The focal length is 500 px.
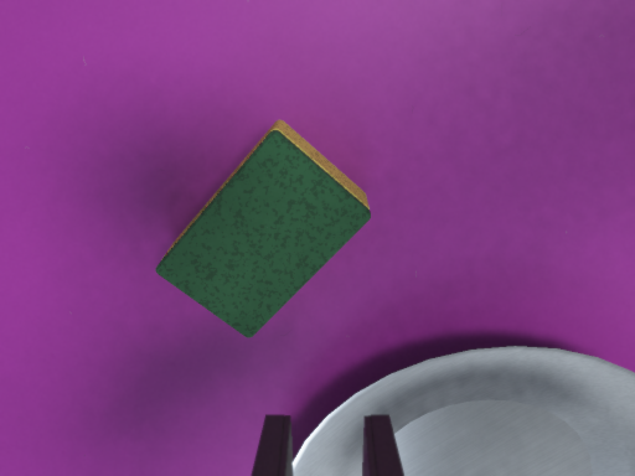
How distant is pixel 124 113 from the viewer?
0.743 ft

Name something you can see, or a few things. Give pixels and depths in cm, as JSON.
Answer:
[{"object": "sponge", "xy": [266, 231], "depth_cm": 21.6}]

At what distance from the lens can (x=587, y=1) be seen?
8.12 inches

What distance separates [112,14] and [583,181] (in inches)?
8.90

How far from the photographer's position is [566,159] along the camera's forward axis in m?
0.233

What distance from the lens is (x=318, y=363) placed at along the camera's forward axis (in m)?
0.281

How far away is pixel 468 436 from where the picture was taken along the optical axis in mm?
296

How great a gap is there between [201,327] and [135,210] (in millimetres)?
73

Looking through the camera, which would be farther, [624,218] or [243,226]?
[624,218]

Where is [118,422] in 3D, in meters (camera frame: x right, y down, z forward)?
(-0.120, 0.111, 0.299)

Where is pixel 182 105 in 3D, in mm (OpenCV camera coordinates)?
(-61, -60, 225)

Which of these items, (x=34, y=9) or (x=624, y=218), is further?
(x=624, y=218)

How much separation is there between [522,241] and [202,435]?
217mm

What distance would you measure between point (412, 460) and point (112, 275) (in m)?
0.207

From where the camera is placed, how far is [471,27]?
0.691 feet

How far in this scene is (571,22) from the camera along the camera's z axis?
0.687ft

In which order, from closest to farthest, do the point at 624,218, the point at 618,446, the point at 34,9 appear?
the point at 34,9 < the point at 624,218 < the point at 618,446

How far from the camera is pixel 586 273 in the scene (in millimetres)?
256
